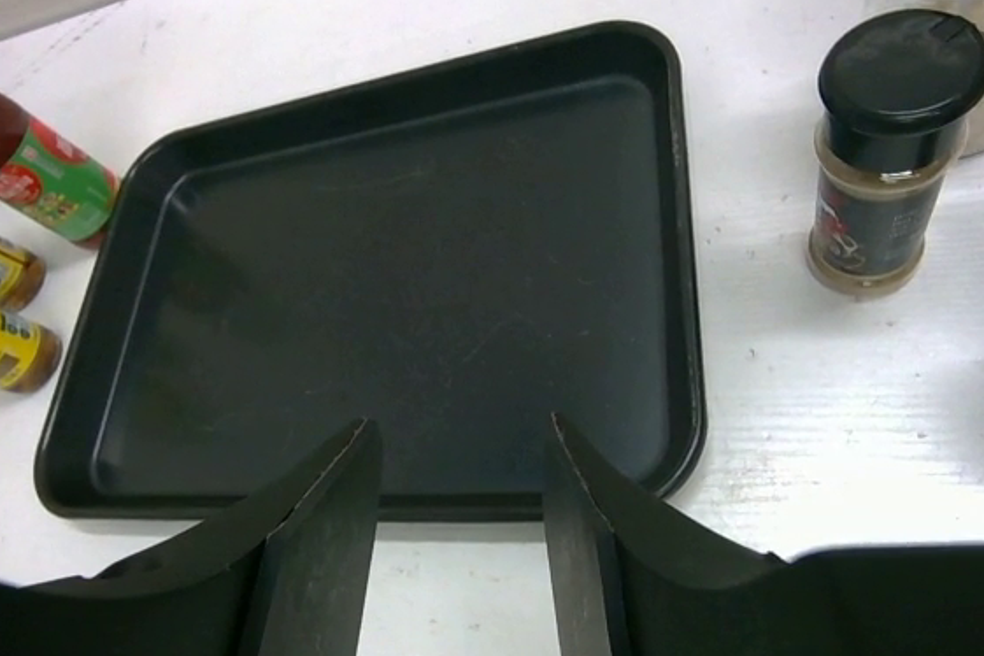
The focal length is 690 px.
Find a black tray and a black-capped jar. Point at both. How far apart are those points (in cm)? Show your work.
Black tray: pixel (446, 249), depth ≈ 34.8 cm
Black-capped jar: pixel (902, 81), depth ≈ 18.1 cm
Offset across the image ≈ 13.1 cm
Depth offset = 34.8 - 18.1 = 16.7 cm
Total distance = √(offset across the image² + depth offset²) = √(13.1² + 16.7²) = 21.2 cm
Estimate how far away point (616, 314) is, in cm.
29.9
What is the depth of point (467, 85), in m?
0.37
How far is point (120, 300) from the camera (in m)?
0.41
